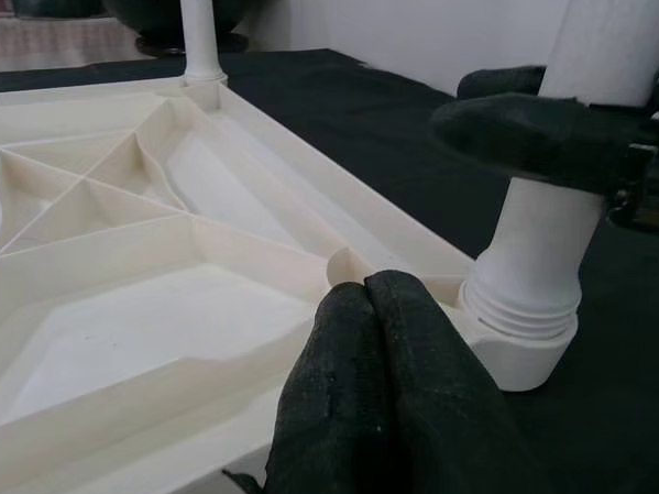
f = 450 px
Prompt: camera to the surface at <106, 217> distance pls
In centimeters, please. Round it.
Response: 28 cm

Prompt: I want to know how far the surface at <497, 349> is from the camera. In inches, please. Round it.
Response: 7 in

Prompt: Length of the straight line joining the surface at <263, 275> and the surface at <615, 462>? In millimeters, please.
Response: 176 mm

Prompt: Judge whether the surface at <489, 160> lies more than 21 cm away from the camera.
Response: no

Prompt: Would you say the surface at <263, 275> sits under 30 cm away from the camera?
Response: yes

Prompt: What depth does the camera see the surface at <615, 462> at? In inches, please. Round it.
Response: 7 in

